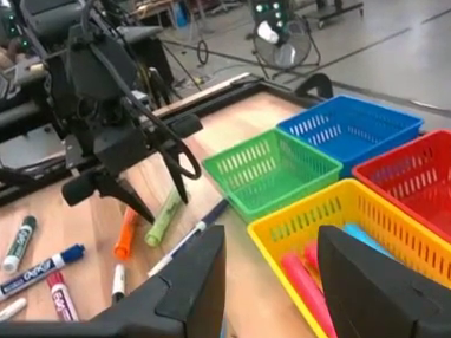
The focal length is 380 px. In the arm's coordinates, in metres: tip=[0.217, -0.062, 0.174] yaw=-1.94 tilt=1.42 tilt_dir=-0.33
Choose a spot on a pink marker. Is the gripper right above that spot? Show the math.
Pink marker: pixel (59, 292)
Going straight down, the gripper lands: below the image
Offset right in the image ≈ -0.254 m
Offset up in the image ≈ 0.208 m
Image right, in the arm's axes = (cos(yaw), sin(yaw)) = (cos(-1.94), sin(-1.94)) = (-0.361, -0.933)
Image up, in the arm's axes = (-sin(yaw), cos(yaw)) = (0.933, -0.361)
Move = offset right × image right + offset up × image up = -0.254 × (-0.361, -0.933) + 0.208 × (0.933, -0.361) = (0.286, 0.162) m
Goal = tip + move = (0.217, -0.062) + (0.286, 0.162) = (0.503, 0.100) m
Distance to move = √(0.286² + 0.162²) = 0.329 m
Lined up (within 0.02 m)? 0.329 ≥ 0.02, so no
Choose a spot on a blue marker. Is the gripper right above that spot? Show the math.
Blue marker: pixel (72, 253)
Going straight down, the gripper lands: below the image
Offset right in the image ≈ -0.270 m
Offset up in the image ≈ 0.280 m
Image right, in the arm's axes = (cos(yaw), sin(yaw)) = (cos(-1.94), sin(-1.94)) = (-0.361, -0.933)
Image up, in the arm's axes = (-sin(yaw), cos(yaw)) = (0.933, -0.361)
Move = offset right × image right + offset up × image up = -0.270 × (-0.361, -0.933) + 0.280 × (0.933, -0.361) = (0.359, 0.151) m
Goal = tip + move = (0.217, -0.062) + (0.359, 0.151) = (0.576, 0.089) m
Distance to move = √(0.359² + 0.151²) = 0.389 m
Lined up (within 0.02 m)? 0.389 ≥ 0.02, so no
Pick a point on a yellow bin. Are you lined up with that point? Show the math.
Yellow bin: pixel (345, 203)
Going straight down, the gripper lands: below the image
Offset right in the image ≈ 0.059 m
Offset up in the image ≈ 0.219 m
Image right, in the arm's axes = (cos(yaw), sin(yaw)) = (cos(-1.94), sin(-1.94)) = (-0.361, -0.933)
Image up, in the arm's axes = (-sin(yaw), cos(yaw)) = (0.933, -0.361)
Move = offset right × image right + offset up × image up = 0.059 × (-0.361, -0.933) + 0.219 × (0.933, -0.361) = (0.183, -0.134) m
Goal = tip + move = (0.217, -0.062) + (0.183, -0.134) = (0.400, -0.196) m
Distance to move = √(0.183² + (-0.134)²) = 0.227 m
Lined up (within 0.02 m)? 0.227 ≥ 0.02, so no
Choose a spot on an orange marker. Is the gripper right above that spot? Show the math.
Orange marker: pixel (122, 248)
Going straight down, the gripper lands: below the image
Offset right in the image ≈ -0.199 m
Offset up in the image ≈ 0.268 m
Image right, in the arm's axes = (cos(yaw), sin(yaw)) = (cos(-1.94), sin(-1.94)) = (-0.361, -0.933)
Image up, in the arm's axes = (-sin(yaw), cos(yaw)) = (0.933, -0.361)
Move = offset right × image right + offset up × image up = -0.199 × (-0.361, -0.933) + 0.268 × (0.933, -0.361) = (0.322, 0.089) m
Goal = tip + move = (0.217, -0.062) + (0.322, 0.089) = (0.539, 0.027) m
Distance to move = √(0.322² + 0.089²) = 0.334 m
Lined up (within 0.02 m)? 0.334 ≥ 0.02, so no
